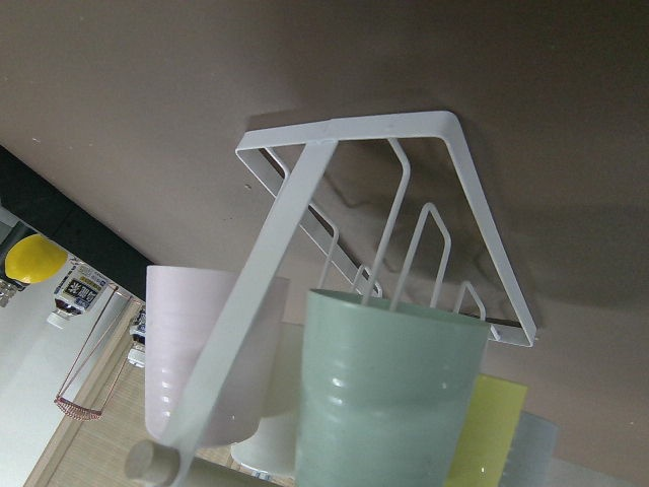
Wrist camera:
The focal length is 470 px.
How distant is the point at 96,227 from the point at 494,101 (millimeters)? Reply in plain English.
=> Between the point at 494,101 and the point at 96,227, the distance is 508 mm.
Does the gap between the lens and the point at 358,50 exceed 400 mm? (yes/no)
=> No
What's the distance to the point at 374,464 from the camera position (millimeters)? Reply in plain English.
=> Measured from the camera, the point at 374,464 is 163 mm away.
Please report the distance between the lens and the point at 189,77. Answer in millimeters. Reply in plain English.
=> Measured from the camera, the point at 189,77 is 253 mm away.
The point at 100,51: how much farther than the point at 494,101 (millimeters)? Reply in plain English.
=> The front-to-back separation from the point at 494,101 back to the point at 100,51 is 74 mm.
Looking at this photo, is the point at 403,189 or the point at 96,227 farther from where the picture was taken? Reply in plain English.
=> When the point at 403,189 and the point at 96,227 are compared by camera distance, the farther is the point at 96,227.
